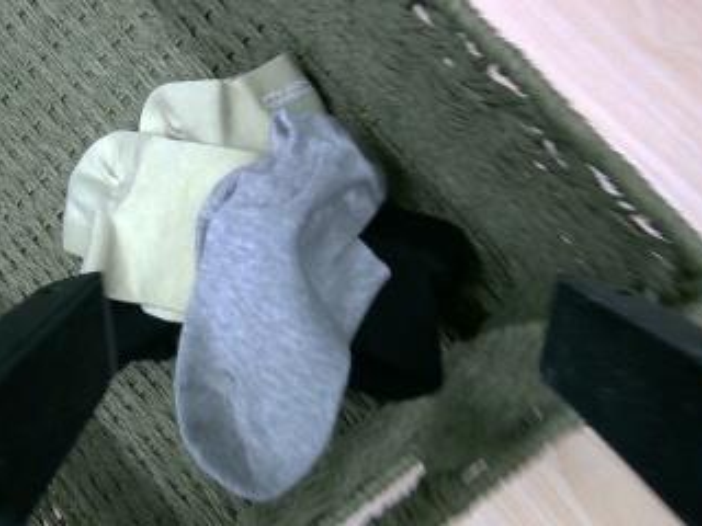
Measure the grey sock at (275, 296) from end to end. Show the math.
Real size: about 13.9 cm
Edges: (212, 474), (337, 123)
Apparent size = sqrt((337 - 212)^2 + (474 - 123)^2) = 373 px
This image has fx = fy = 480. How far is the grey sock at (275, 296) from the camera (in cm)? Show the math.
Distance from the camera = focal length * real size / apparent size = 480 * 13.9 / 373 = 17.9 cm
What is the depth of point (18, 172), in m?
0.261
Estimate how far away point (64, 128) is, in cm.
25.8
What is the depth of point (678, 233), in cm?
11.4
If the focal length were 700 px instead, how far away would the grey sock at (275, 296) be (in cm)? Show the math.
Distance from the camera = focal length * real size / apparent size = 700 * 13.9 / 373 = 26.1 cm
